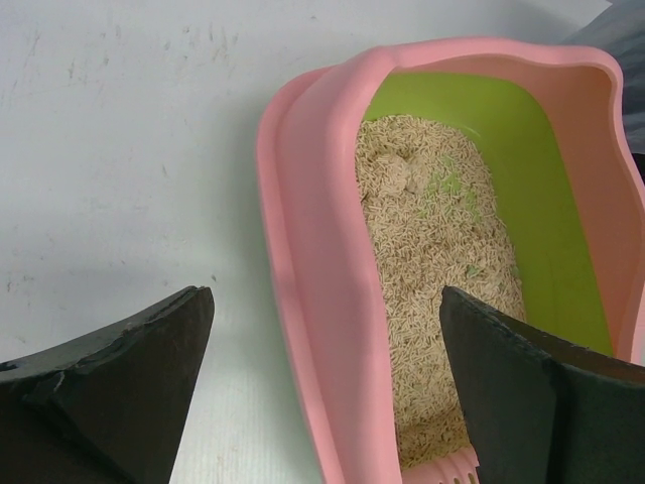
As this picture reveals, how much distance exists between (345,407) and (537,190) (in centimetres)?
27.4

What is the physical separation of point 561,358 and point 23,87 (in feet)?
1.165

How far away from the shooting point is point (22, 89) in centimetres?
27.8

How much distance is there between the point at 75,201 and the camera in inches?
11.02

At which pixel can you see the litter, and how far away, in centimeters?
(433, 252), 35.8 centimeters

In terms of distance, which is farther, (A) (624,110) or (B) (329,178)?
(A) (624,110)

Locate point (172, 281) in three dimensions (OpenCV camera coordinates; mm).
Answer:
(-113, 27, 296)

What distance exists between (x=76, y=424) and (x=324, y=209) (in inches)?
6.01

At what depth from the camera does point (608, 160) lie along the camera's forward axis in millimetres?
292

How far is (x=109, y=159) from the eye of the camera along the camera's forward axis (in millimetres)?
291

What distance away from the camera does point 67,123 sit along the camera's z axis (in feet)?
0.933

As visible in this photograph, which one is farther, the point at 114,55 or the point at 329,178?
the point at 114,55

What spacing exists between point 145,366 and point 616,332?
13.94 inches

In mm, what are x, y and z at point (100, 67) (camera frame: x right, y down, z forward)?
(-169, -136, 297)

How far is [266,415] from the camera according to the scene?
0.307 meters

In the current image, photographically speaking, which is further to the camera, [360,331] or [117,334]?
[360,331]

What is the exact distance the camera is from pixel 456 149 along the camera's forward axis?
395 mm

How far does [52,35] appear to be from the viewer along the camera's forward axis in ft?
0.947
